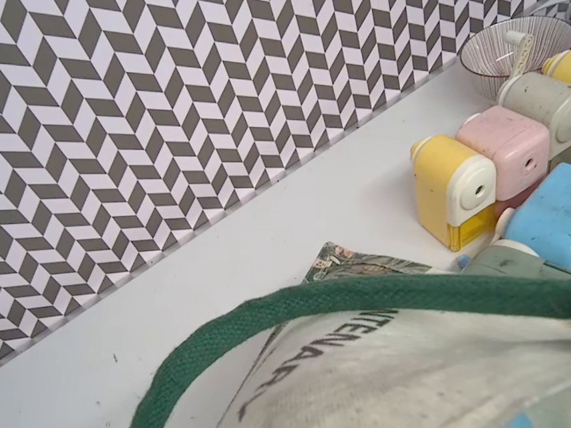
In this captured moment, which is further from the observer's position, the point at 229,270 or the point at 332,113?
the point at 332,113

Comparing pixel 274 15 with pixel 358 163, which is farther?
pixel 358 163

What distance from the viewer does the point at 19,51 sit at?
443mm

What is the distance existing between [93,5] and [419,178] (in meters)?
0.367

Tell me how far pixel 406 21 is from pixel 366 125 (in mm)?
139

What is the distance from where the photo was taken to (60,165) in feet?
1.667

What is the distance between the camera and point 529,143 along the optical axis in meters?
0.424

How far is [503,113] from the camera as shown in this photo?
457mm

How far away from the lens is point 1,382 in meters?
0.497

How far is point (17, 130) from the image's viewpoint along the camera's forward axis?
1.543ft

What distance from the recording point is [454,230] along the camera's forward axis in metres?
0.459

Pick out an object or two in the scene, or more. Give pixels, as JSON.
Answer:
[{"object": "green strap", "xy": [151, 422]}]

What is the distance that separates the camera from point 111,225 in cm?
57.2

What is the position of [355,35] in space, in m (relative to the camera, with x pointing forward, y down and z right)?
(0.646, -0.220, 0.092)

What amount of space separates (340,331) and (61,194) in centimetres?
48.7

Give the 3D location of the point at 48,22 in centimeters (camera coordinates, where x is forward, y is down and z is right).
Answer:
(44.5, -17.4, -23.4)

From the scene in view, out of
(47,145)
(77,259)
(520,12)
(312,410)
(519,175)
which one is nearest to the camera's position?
(312,410)

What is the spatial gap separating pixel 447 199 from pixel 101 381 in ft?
1.337
